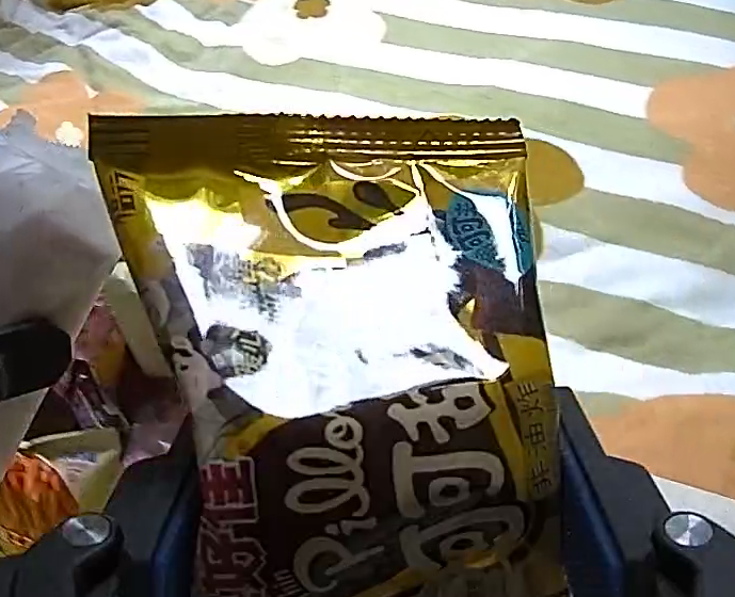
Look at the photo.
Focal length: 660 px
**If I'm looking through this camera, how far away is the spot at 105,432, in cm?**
27.8

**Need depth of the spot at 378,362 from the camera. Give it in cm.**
9.8

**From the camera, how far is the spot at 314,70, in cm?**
87.9

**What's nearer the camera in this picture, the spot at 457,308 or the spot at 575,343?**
spot at 457,308

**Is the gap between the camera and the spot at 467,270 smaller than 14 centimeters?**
yep

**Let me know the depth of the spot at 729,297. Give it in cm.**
56.0

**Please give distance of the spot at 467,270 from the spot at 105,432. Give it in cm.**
22.7

